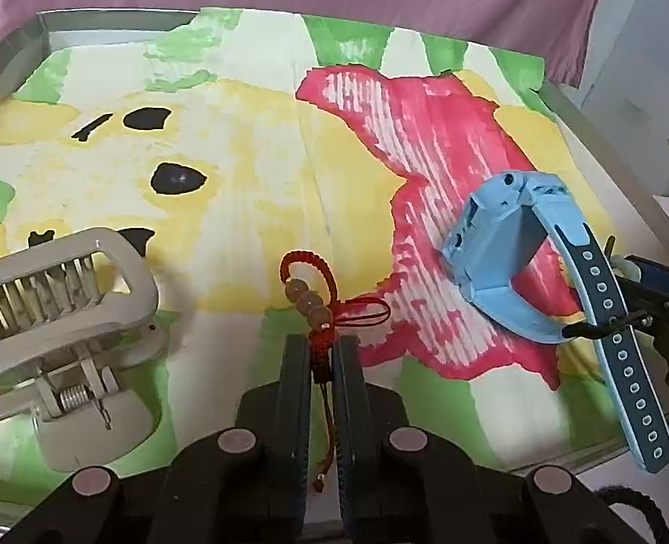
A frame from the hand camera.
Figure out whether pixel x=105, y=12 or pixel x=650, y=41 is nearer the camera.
pixel x=105, y=12

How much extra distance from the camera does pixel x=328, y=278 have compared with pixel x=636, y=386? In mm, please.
48

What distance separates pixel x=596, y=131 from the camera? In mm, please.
260

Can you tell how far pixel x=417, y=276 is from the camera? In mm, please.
182

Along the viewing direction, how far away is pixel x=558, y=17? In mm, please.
905

